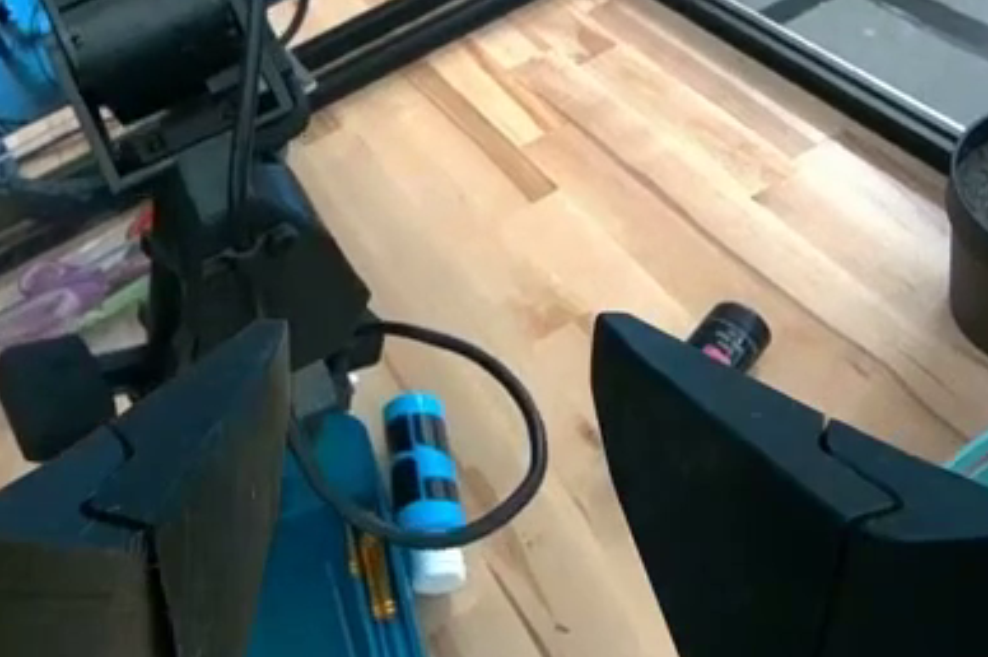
Query: For the gripper to line up with the white cap, what vertical move in the gripper frame is needed (inches)?
Result: Down by 9.4 in
Query: In this image, how far are the gripper's fingertips from the paint bottle at pixel [416, 416] (inches)?
Result: 12.5 in
Query: Can you tell how far the white cap is from the camera (inches)?
Result: 15.5 in
